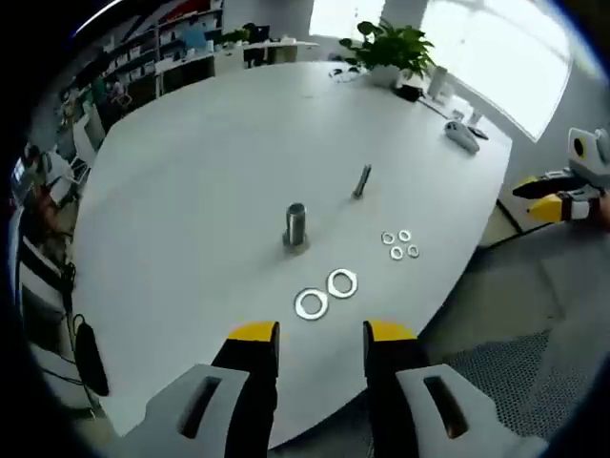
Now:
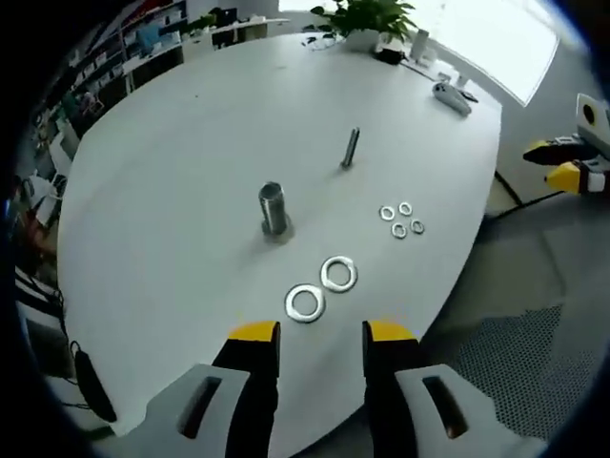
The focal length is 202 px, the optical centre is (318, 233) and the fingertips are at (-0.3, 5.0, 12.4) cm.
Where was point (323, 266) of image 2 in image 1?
[330, 276]
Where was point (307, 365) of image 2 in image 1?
[309, 359]
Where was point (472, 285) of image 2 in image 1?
[458, 313]
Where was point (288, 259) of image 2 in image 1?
[301, 267]
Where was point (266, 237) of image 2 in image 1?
[285, 247]
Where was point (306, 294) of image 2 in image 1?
[312, 297]
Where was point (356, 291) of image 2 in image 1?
[356, 298]
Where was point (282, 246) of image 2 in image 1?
[297, 256]
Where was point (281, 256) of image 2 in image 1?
[296, 264]
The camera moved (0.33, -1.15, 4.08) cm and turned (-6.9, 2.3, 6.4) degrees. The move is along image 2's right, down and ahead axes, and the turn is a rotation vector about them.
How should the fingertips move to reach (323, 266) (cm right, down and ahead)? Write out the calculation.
Match in image 1: (330, 276)
Lens distortion: small
Corrected for the turn = (330, 276) rotated by (6.9, -2.3, -6.4) degrees = (325, 250)
Parallax in y = 250 - 266 = -16 px
Pixels from centre = 250 - 233 = 17 px
Depth = (focal length · move down - pixels from centre · move ahead) / parallax = (202 · (-1.15) - 17 · 4.08) / (-16) = (-232.3 - 69.36) / (-16) = -301.66 / (-16) = 18.9 cm
Right of the camera = (x - centre x) · depth / focal length = (323 - 318) · 18.9 / 202 = 0.5 cm
Down from the camera = (y - centre y) · depth / focal length = (266 - 233) · 18.9 / 202 = 3.1 cm
From the fingertips = (right, down, depth) - fingertips = (0.5, 3.1, 18.9) - (-0.3, 5.0, 12.4) = (0.8, -1.9, 6.5) cm
Between the fingers? no
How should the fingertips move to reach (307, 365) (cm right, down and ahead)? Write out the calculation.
Match in image 1: (309, 359)
Lens distortion: too large to triangulate
Estimated depth ≈ 15.0 cm
Right of the camera ≈ -1.0 cm
Down from the camera ≈ 11.7 cm
From the fingertips = (right, down, depth) - fingertips = (-1.0, 11.7, 15.0) - (-0.3, 5.0, 12.4) = (-0.7, 6.7, 2.6) cm
Between the fingers? no
